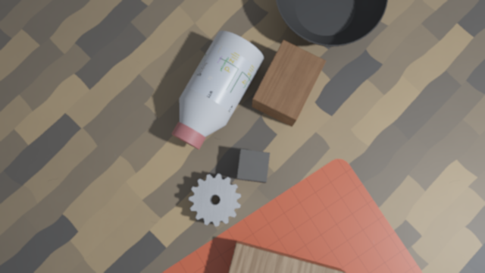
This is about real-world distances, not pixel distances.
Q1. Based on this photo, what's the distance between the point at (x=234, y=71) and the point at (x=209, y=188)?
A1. approx. 11.2 centimetres

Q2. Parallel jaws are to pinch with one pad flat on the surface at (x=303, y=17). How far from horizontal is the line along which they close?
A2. approx. 89 deg

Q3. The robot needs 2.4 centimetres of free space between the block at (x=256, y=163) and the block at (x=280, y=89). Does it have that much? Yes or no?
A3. yes

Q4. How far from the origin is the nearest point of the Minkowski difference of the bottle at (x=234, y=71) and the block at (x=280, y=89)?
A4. approx. 1.0 centimetres

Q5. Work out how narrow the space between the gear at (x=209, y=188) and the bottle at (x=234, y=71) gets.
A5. approx. 2.5 centimetres

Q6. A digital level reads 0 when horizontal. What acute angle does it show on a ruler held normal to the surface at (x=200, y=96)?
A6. approx. 79 deg

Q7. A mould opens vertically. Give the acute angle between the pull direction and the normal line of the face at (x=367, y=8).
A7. approx. 51 deg

